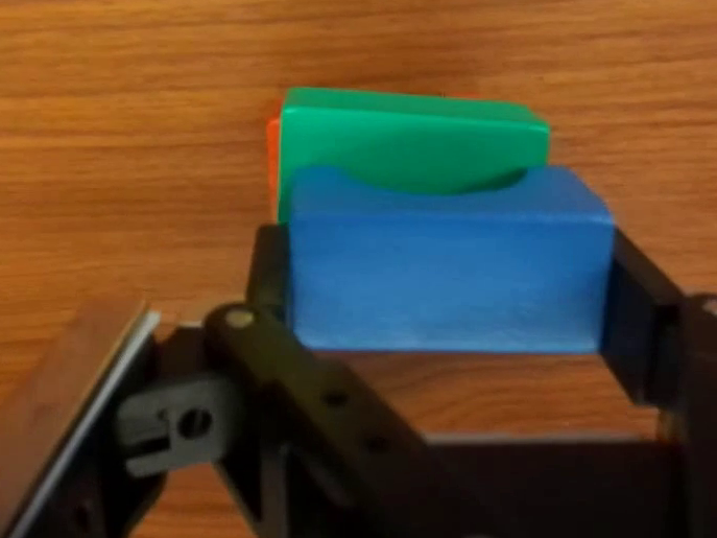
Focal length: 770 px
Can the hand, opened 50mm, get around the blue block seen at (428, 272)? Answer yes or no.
yes
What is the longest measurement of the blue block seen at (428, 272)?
about 61mm
